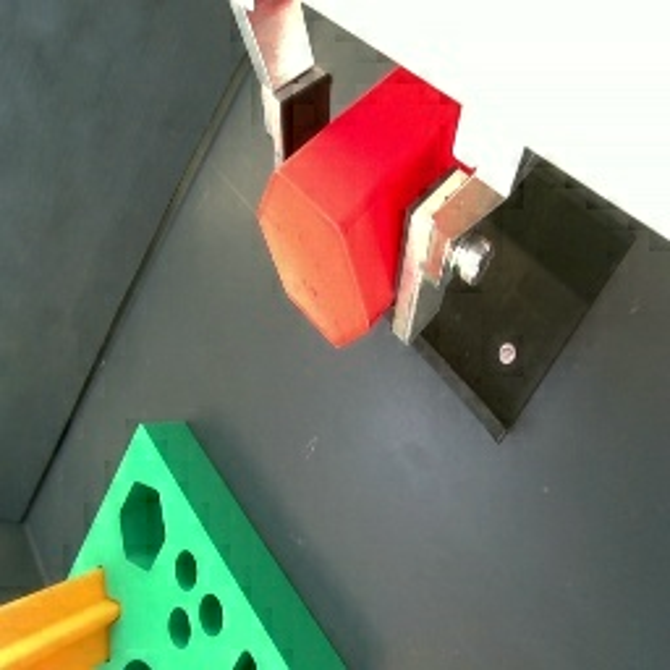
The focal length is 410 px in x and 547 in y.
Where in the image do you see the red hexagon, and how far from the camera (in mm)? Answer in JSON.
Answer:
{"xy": [354, 210], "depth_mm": 110}

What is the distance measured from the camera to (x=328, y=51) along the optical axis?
0.345 m

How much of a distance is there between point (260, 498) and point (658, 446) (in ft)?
0.887

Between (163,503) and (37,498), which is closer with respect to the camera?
(163,503)

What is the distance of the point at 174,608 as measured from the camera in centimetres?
30.4

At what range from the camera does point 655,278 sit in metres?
0.236

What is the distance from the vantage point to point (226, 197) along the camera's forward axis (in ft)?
1.248

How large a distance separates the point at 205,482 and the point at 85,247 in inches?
8.46

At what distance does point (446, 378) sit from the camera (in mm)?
225

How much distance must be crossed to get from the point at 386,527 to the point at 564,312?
0.520 feet

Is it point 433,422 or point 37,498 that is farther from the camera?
point 37,498

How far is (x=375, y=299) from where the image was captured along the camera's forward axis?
4.84 inches

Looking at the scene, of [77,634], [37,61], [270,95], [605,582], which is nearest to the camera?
[270,95]

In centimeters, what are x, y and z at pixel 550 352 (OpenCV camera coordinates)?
(13.7, 0.6, 25.0)

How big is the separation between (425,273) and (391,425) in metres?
0.195

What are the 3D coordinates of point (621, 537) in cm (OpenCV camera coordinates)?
(16.8, 8.6, 23.2)

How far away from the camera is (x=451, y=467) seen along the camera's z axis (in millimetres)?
275

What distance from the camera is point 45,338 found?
0.413 metres
